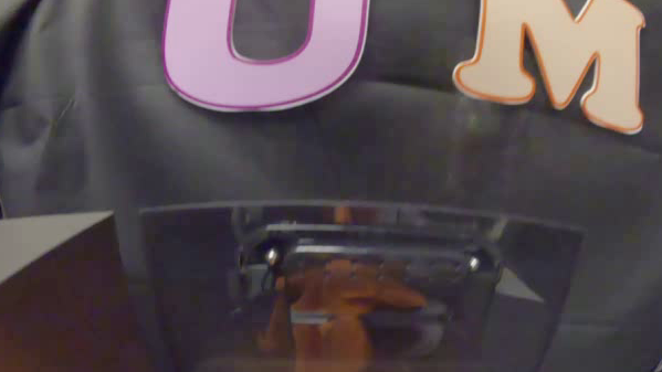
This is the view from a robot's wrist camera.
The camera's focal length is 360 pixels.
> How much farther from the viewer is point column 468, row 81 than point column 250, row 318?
11.2cm
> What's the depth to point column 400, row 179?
44.4cm
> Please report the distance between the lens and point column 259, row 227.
25.0cm
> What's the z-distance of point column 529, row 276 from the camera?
24.9cm
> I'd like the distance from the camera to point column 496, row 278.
25.0cm
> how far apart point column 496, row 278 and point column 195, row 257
23.2cm
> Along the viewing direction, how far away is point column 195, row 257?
25.4cm
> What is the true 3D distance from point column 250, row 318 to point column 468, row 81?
35.3cm
